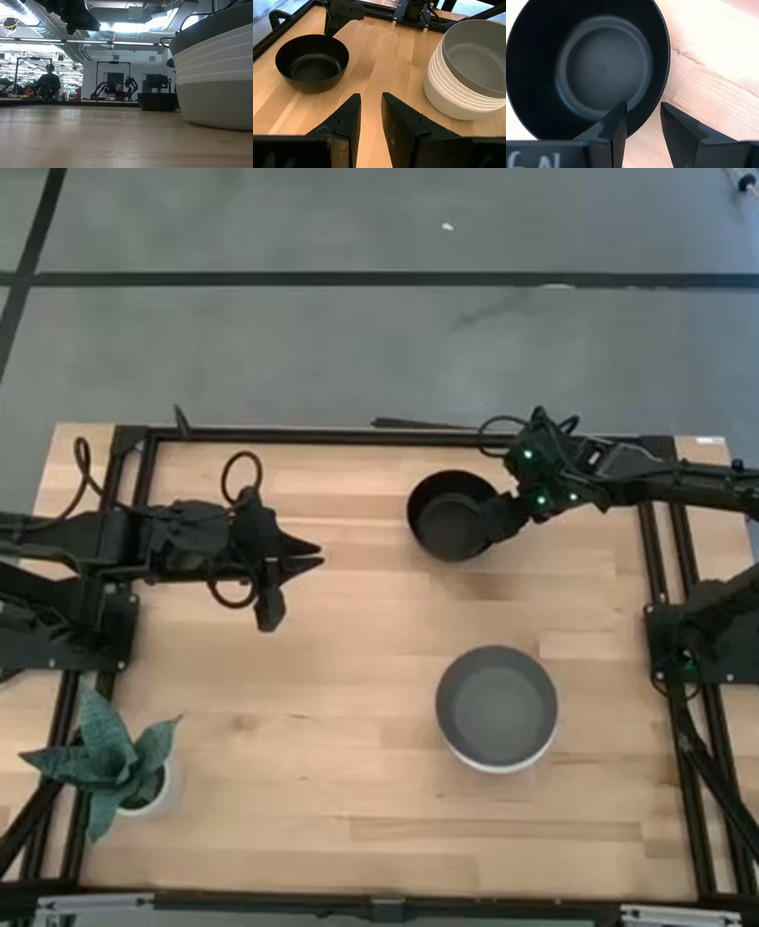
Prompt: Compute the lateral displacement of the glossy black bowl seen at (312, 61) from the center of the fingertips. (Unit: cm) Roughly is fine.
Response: Left 12 centimeters

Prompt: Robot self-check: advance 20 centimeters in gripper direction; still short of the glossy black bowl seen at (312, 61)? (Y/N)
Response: Y

